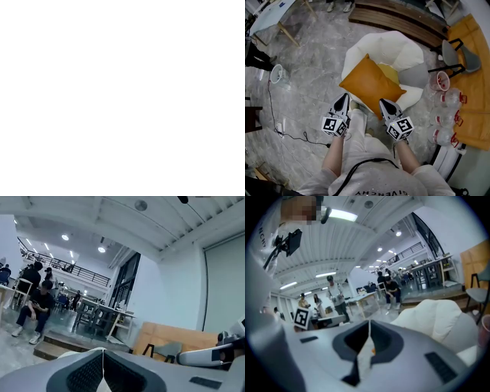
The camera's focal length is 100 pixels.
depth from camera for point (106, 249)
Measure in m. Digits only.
6.09
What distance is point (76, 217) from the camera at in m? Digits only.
1.78
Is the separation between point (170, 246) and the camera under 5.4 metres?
yes
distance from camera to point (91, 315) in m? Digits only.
2.21
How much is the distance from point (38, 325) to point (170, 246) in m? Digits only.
3.20
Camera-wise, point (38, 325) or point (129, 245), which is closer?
point (38, 325)
